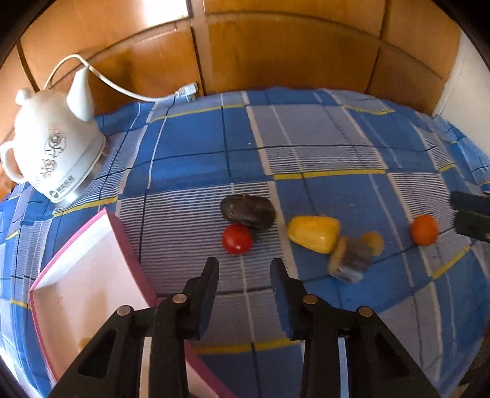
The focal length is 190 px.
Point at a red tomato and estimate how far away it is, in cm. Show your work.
Pixel: (237, 241)
Edge pixels: (237, 223), (237, 254)
Span in pixels = 254 - 223 = 31 px
Actual span ≈ 2.4 cm
Distance = focal length × actual span / span in pixels = 190 × 2.4 / 31 = 14.7 cm
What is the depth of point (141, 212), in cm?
17.8
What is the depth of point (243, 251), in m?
0.15
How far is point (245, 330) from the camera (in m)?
0.13
